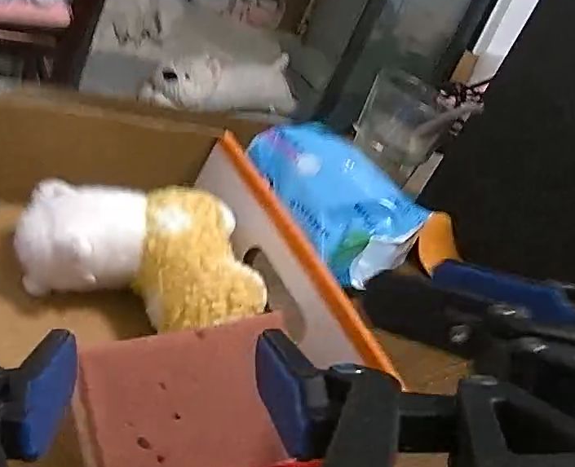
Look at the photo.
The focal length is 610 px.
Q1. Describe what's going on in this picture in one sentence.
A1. Dark gripper fingers are positioned around a reddish-brown block in an open box with a soft toy, while a blue plastic package and a clear container sit outside it.

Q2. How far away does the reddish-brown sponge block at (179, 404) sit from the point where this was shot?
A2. The reddish-brown sponge block at (179, 404) appears at a camera distance of 0.208 m.

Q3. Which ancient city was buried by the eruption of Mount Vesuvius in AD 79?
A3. Pompeii was buried by the eruption of Mount Vesuvius in AD 79.

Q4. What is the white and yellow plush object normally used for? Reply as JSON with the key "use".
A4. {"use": "playing with or cuddling as a soft toy"}

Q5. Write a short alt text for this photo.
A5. A gripper reaches toward a reddish-brown block in a box that also holds a white and yellow plush toy.

